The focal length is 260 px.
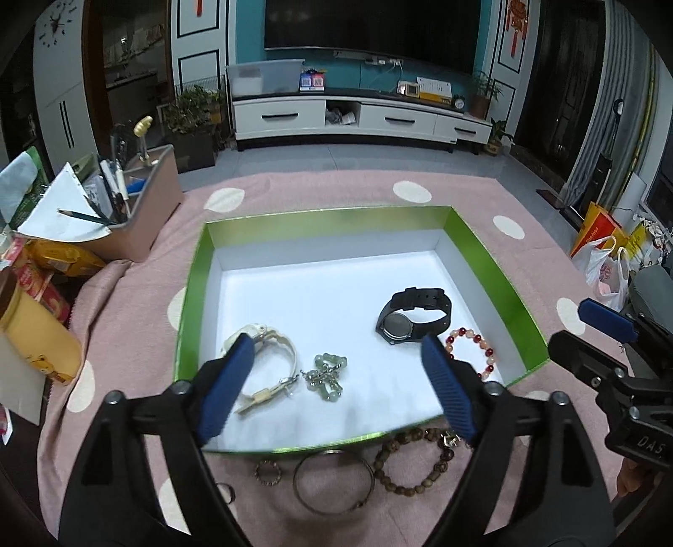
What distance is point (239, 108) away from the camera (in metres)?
1.327

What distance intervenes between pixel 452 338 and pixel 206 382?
0.750 feet

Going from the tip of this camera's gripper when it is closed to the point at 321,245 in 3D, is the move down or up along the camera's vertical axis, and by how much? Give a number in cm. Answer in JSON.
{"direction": "up", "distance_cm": 5.7}

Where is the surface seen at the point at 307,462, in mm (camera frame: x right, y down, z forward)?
(-22, 151, 156)

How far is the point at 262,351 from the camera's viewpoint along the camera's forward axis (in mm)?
219

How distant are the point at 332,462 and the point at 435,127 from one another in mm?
2070

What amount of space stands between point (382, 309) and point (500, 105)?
2.693 metres

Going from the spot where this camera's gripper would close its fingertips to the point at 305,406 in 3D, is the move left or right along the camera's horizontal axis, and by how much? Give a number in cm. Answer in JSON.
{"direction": "left", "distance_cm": 2.5}

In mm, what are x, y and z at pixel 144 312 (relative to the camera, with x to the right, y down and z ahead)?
(-220, 52, 232)

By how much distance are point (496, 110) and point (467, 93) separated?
402mm

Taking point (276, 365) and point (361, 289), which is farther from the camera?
point (361, 289)

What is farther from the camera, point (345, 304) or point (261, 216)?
point (345, 304)

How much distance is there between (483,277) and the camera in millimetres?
235

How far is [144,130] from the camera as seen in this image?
21.4 centimetres

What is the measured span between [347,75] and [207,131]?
1095 mm

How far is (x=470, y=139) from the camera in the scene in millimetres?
1762

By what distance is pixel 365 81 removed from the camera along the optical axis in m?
1.604

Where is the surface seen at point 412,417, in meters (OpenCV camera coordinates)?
(0.063, 0.127, 0.185)

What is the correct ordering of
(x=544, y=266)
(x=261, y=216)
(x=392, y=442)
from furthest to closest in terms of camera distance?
(x=544, y=266), (x=261, y=216), (x=392, y=442)

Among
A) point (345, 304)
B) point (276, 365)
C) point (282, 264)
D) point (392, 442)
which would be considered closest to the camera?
point (392, 442)

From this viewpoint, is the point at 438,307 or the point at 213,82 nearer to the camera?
the point at 438,307

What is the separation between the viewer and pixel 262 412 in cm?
18.0

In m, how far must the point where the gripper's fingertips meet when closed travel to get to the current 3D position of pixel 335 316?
0.123

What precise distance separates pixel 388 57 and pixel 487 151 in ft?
4.169

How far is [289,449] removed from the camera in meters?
0.108

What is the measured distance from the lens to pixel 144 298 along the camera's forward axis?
0.244 meters

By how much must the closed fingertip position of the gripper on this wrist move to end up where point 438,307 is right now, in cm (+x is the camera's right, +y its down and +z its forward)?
(8.1, -0.2, 6.3)
